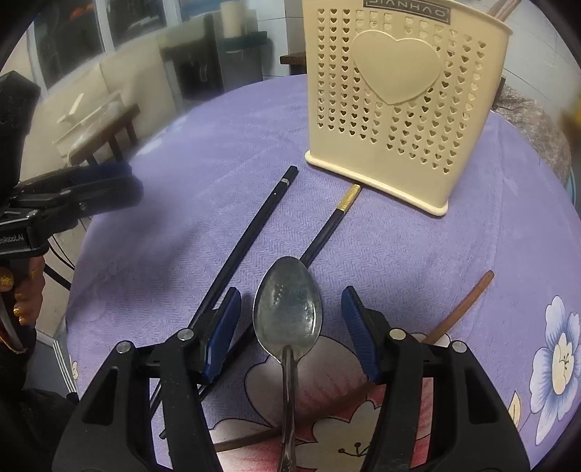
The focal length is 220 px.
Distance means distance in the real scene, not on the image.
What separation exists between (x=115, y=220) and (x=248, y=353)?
0.193 meters

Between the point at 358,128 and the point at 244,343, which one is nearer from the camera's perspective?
the point at 244,343

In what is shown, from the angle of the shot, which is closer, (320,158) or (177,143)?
(320,158)

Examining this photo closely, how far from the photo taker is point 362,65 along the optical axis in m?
0.106

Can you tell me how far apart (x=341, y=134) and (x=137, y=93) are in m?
1.083

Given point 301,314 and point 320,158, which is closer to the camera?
point 301,314

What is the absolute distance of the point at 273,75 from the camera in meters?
0.843

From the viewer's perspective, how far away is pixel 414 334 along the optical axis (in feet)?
0.347

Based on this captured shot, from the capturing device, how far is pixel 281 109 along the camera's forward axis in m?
0.280

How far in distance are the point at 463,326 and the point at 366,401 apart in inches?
3.04

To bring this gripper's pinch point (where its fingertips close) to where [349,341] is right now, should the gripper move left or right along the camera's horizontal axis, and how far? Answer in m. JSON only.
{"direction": "right", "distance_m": 0.031}

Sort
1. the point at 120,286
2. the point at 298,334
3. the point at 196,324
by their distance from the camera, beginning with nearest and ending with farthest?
the point at 196,324, the point at 298,334, the point at 120,286

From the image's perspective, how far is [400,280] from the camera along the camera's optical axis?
12.7 cm

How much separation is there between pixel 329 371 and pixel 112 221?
24.0 cm

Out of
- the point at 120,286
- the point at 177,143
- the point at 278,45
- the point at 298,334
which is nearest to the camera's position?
the point at 298,334

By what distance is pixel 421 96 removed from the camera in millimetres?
99

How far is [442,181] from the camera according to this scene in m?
0.129

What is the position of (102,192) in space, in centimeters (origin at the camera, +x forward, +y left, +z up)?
(8.6, 10.0, 2.2)

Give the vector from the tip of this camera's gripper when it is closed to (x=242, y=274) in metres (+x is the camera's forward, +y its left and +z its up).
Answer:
(0.009, 0.032, 0.011)

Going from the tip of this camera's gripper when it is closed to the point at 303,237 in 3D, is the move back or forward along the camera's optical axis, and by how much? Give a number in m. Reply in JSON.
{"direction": "forward", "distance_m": 0.022}

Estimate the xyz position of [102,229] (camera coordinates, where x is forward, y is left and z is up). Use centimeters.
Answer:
(17.7, 20.3, 0.5)

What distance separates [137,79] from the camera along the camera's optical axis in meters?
0.644

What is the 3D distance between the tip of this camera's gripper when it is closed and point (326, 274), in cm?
2.4

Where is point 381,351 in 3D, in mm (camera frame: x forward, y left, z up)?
(70, -33, -43)

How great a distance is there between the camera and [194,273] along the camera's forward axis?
14.1cm

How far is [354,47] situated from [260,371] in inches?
7.86
